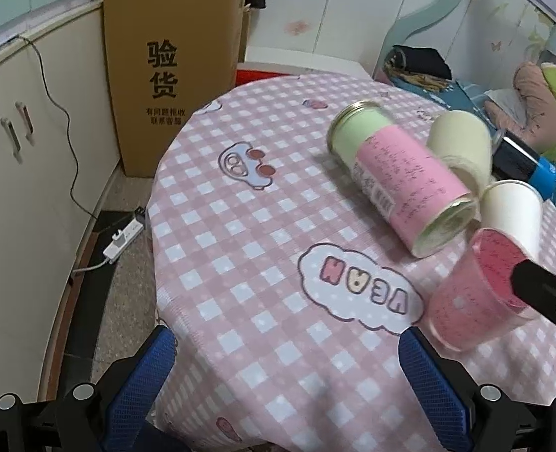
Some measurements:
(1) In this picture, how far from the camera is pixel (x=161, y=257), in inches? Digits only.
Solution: 7.7
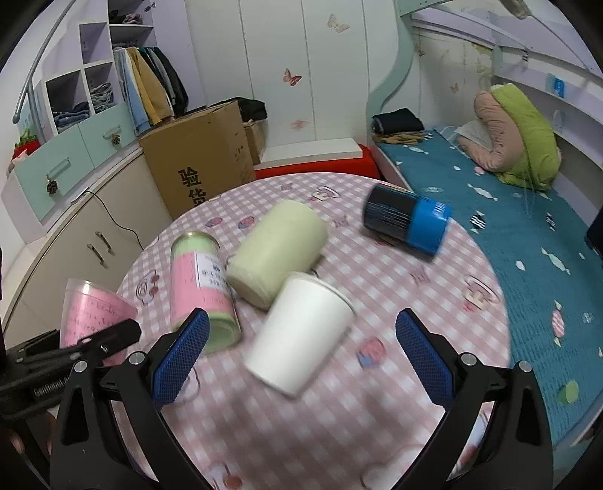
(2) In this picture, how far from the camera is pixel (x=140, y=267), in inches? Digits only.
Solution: 13.1
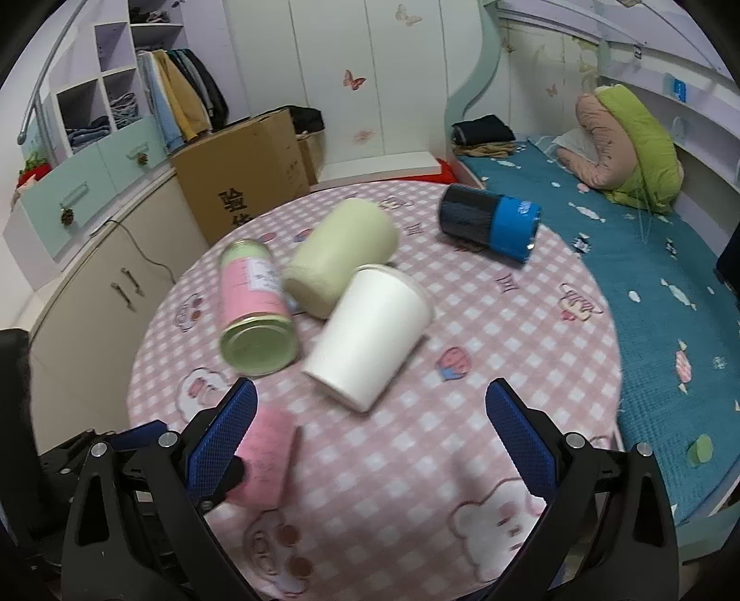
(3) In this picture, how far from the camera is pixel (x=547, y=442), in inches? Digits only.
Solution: 2.5
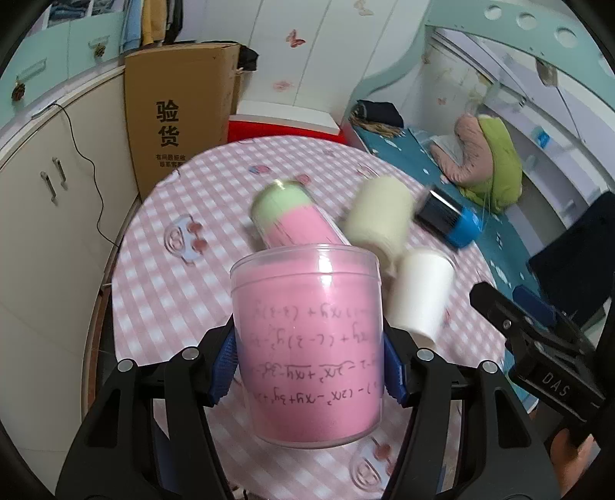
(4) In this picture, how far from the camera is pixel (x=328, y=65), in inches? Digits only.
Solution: 47.8
